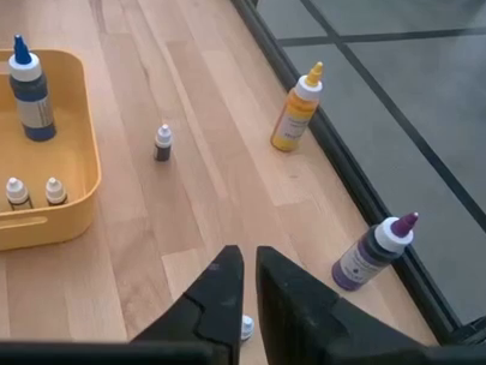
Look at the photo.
the taller blue-labelled bottle len: 0.112 m
breadth of the taller blue-labelled bottle: 0.034 m
the taller blue-labelled bottle depth estimate: 0.380 m
